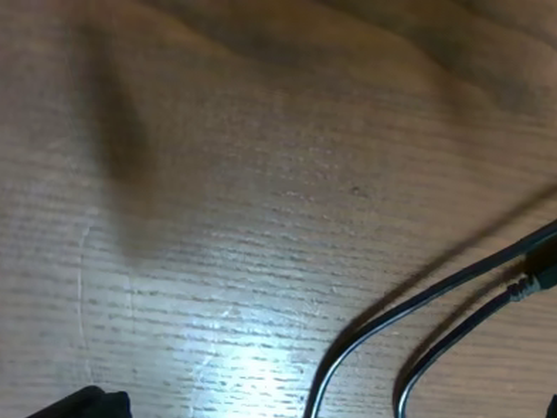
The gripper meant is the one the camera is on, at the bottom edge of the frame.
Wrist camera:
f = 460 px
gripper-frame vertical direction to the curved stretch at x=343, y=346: down
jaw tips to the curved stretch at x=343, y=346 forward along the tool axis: 2.4 inches
